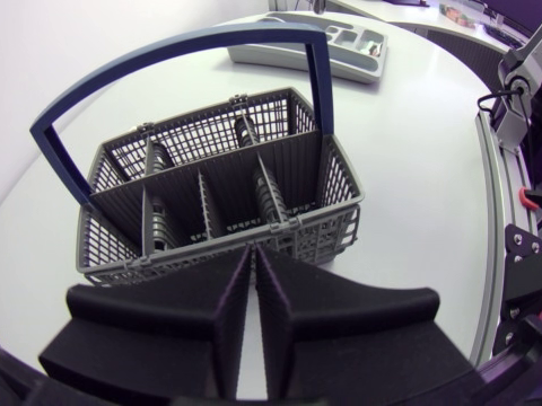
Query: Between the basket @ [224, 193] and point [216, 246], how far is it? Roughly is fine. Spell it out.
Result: eight centimetres
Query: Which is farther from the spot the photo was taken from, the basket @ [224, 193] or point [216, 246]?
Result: the basket @ [224, 193]
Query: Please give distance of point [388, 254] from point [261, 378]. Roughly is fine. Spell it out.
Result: eighteen centimetres
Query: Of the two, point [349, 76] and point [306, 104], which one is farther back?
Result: point [349, 76]
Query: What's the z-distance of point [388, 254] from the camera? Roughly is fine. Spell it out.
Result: twenty-six centimetres
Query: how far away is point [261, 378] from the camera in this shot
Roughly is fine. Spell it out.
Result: twenty centimetres
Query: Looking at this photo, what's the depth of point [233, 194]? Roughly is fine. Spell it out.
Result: twenty-three centimetres
